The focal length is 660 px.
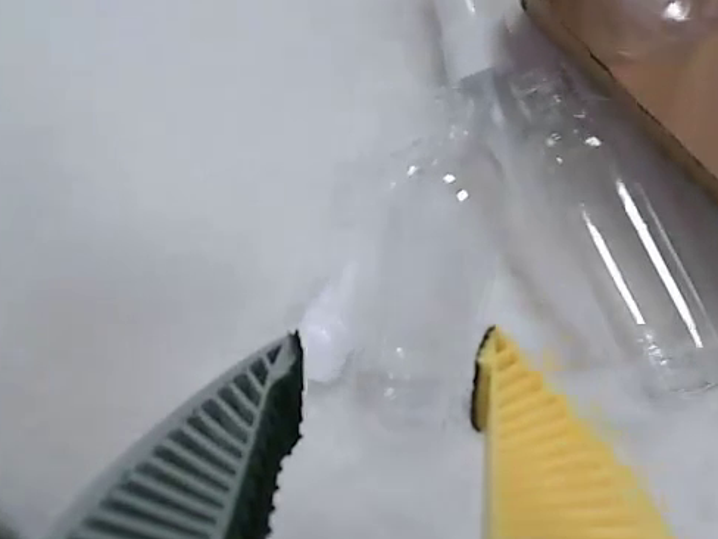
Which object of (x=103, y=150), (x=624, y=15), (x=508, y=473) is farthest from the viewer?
(x=103, y=150)

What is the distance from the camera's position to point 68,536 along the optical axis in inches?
3.30

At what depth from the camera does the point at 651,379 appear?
24.0 centimetres

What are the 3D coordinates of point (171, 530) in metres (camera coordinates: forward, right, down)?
(0.086, -0.024, 0.034)

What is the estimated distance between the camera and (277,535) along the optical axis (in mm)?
292

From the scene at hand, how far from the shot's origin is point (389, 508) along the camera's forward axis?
10.87 inches

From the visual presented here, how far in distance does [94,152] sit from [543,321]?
0.20 meters

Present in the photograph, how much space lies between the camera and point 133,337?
291 mm

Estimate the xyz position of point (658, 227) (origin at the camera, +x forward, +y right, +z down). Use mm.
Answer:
(230, 103, -15)

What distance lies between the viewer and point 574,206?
9.28 inches

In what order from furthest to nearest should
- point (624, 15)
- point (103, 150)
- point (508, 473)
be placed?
1. point (103, 150)
2. point (624, 15)
3. point (508, 473)

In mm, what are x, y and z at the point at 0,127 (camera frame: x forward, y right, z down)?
(291, -157, -62)

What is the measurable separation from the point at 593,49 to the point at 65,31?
209 mm

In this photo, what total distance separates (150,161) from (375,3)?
0.366 ft

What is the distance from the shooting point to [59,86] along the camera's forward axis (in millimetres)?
280

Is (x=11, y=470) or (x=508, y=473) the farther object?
(x=11, y=470)

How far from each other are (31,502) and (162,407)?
0.301ft

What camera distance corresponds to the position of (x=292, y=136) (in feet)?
0.84

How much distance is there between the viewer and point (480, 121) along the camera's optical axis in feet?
0.78

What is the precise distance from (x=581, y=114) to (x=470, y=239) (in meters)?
0.06

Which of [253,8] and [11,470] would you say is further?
[11,470]

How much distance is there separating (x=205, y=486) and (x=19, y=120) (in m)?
0.25

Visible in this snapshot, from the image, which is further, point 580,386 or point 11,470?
point 11,470
